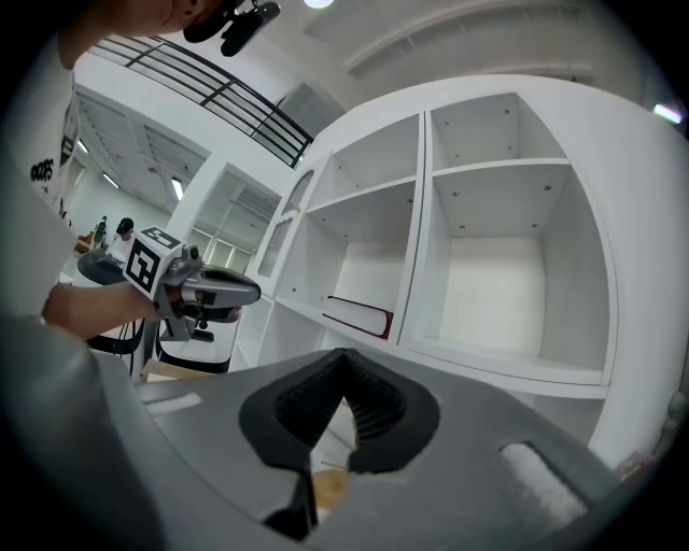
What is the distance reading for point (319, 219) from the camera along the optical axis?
558 mm

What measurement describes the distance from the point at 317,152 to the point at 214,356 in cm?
210.9

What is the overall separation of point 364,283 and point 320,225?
0.879 ft

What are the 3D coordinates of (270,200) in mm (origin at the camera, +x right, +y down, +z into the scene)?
(-1016, -981, 1997)

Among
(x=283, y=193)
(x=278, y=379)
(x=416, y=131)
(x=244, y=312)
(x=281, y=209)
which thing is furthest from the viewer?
(x=283, y=193)

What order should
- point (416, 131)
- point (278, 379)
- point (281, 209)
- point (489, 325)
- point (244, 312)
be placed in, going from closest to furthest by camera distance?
1. point (278, 379)
2. point (489, 325)
3. point (416, 131)
4. point (244, 312)
5. point (281, 209)

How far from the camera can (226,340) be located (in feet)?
2.950

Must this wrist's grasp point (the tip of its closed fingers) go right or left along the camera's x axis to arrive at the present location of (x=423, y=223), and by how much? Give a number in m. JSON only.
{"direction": "right", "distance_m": 0.135}

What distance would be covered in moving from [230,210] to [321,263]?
9.660 feet

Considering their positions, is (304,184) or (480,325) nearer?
(480,325)

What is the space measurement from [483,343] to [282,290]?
57.3 centimetres

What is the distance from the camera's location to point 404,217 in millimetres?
415

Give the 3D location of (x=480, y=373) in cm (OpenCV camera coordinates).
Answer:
(15.2, 11.4, 13.4)

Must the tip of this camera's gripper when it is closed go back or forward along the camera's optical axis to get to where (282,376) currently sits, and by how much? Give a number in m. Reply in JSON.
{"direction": "back", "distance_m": 0.038}

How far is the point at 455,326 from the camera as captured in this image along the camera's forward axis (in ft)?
1.151

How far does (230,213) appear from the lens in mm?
2606

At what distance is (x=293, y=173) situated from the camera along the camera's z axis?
186.7 centimetres

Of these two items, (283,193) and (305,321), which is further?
(283,193)

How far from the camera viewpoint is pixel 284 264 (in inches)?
19.60

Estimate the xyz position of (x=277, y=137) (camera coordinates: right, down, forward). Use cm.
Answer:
(-98.4, -195.7, 184.3)

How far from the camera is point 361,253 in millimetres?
638

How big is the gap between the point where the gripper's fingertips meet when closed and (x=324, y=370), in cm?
2.4

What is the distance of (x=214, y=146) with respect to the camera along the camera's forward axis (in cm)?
117.7

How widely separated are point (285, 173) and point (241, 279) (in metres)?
2.102

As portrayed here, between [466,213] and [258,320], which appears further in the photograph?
[258,320]

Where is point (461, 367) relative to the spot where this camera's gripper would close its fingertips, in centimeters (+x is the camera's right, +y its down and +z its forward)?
(14.2, 5.8, 4.4)

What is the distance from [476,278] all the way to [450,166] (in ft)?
1.315
